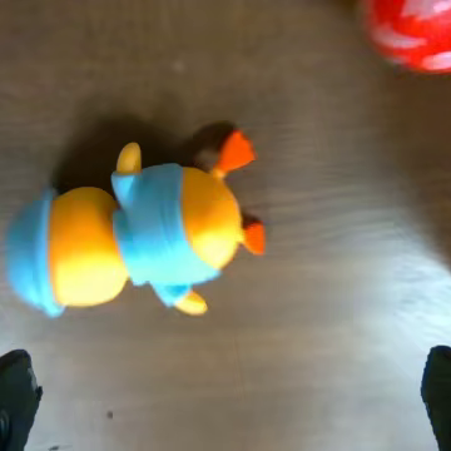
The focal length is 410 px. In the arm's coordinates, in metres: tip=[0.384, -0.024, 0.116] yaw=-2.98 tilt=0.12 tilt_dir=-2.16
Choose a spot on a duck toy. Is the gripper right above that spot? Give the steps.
Duck toy: at (159, 236)
Spot straight below the gripper: (216, 238)
Offset right in the picture ≈ -0.023 m
Offset up in the picture ≈ 0.002 m
Picture right, in the arm's axes = (cos(yaw), sin(yaw)) = (cos(-2.98), sin(-2.98)) = (-0.987, -0.161)
Picture up, in the arm's axes = (-sin(yaw), cos(yaw)) = (0.161, -0.987)
Move = offset right × picture right + offset up × picture up = -0.023 × (-0.987, -0.161) + 0.002 × (0.161, -0.987) = (0.023, 0.002) m
Goal = tip + move = (0.384, -0.024) + (0.023, 0.002) = (0.407, -0.022) m
Distance to move = √(0.023² + 0.002²) = 0.023 m
Lined up (within 0.02 m)? 0.023 ≥ 0.02, so no
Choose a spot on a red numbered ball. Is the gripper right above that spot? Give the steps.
Red numbered ball: at (437, 35)
Spot straight below the gripper: (216, 238)
Offset right in the picture ≈ 0.076 m
Offset up in the picture ≈ 0.078 m
Picture right, in the arm's axes = (cos(yaw), sin(yaw)) = (cos(-2.98), sin(-2.98)) = (-0.987, -0.161)
Picture up, in the arm's axes = (-sin(yaw), cos(yaw)) = (0.161, -0.987)
Move = offset right × picture right + offset up × picture up = 0.076 × (-0.987, -0.161) + 0.078 × (0.161, -0.987) = (-0.062, -0.089) m
Goal = tip + move = (0.384, -0.024) + (-0.062, -0.089) = (0.322, -0.113) m
Distance to move = √((-0.062)² + (-0.089)²) = 0.108 m
Lined up (within 0.02 m)? 0.108 ≥ 0.02, so no
